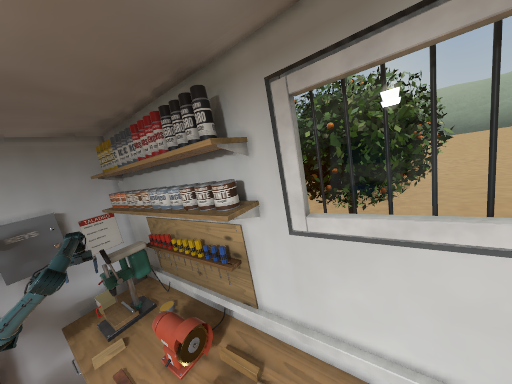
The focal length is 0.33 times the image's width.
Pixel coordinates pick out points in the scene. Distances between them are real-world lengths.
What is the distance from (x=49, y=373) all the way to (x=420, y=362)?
2.23m

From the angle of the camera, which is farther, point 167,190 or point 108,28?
point 167,190

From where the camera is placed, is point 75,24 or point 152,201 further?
point 152,201

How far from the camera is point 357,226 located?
1.945ft

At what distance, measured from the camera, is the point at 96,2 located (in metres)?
0.44

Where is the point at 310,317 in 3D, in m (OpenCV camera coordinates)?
(0.236, 0.544, 0.818)

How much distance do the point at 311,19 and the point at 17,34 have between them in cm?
78.2

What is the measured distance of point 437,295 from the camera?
21.06 inches

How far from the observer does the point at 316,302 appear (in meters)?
0.78

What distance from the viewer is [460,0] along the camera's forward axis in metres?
0.37

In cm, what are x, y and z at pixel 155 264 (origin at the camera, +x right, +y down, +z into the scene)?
(-89.0, 64.2, 167.0)

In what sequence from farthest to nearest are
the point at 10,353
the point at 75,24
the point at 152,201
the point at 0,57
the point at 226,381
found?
the point at 10,353
the point at 152,201
the point at 226,381
the point at 0,57
the point at 75,24

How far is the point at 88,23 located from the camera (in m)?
0.49

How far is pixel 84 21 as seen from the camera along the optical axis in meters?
0.48

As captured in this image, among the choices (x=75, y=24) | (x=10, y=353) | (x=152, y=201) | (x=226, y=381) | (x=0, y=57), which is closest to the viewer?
(x=75, y=24)

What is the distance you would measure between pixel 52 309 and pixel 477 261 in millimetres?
2294

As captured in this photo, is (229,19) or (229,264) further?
(229,264)

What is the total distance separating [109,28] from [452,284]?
1170 millimetres

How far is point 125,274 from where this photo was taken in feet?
4.22

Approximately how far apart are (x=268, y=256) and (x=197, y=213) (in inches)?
14.79

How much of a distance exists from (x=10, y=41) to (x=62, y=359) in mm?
2000

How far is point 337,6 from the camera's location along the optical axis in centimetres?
50.1

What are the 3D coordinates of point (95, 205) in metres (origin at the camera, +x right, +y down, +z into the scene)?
(-1.334, 0.112, 1.567)
